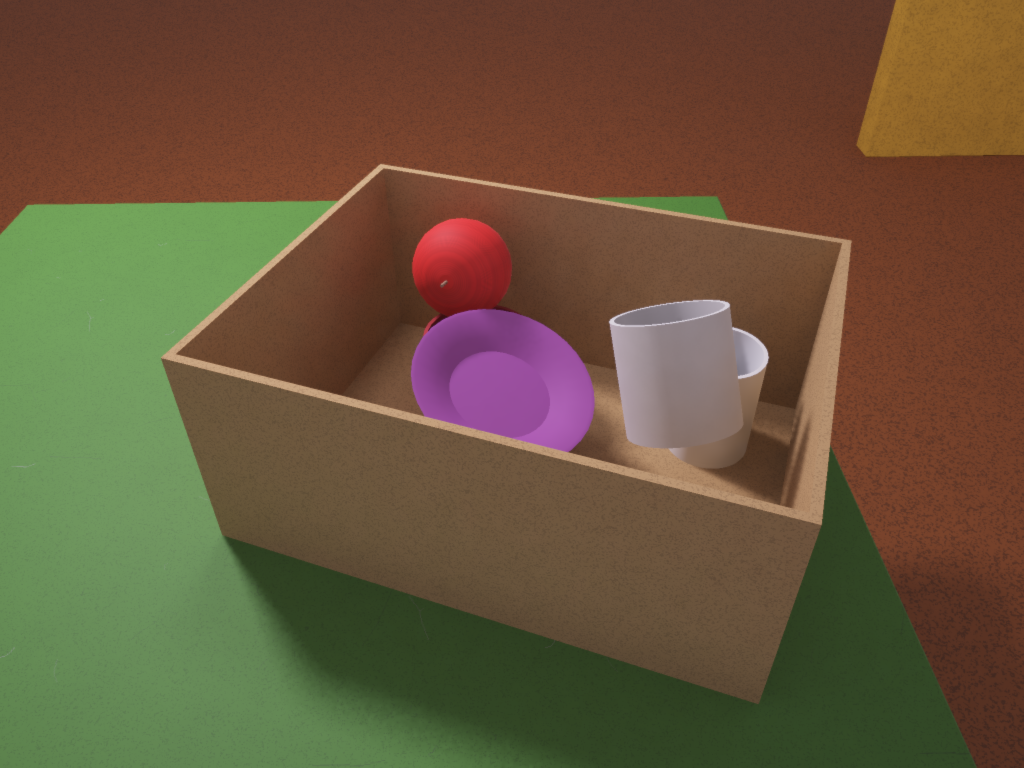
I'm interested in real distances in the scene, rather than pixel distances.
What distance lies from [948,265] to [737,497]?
1976mm

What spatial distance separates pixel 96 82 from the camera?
123.63 inches

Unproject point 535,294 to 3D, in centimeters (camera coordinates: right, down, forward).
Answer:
(2.1, -8.2, 75.7)

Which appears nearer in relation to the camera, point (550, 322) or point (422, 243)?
point (422, 243)

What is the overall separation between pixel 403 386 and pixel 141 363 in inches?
10.17

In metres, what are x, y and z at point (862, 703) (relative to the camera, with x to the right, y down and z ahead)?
(0.221, 0.201, 0.521)

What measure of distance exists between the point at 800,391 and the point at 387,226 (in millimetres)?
397

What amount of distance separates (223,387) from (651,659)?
1.055 feet

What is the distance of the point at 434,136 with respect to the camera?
8.977 ft

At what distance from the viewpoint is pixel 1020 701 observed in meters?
1.186

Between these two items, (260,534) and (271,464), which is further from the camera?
(260,534)

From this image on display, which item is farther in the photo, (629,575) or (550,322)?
(550,322)

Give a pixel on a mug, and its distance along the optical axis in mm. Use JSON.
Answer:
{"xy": [677, 374], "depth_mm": 521}

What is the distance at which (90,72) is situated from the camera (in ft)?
10.583

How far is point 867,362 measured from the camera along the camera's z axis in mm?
1794

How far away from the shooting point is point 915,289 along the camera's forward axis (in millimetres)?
2015

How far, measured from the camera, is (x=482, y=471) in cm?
47.9

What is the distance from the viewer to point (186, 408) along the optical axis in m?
0.544
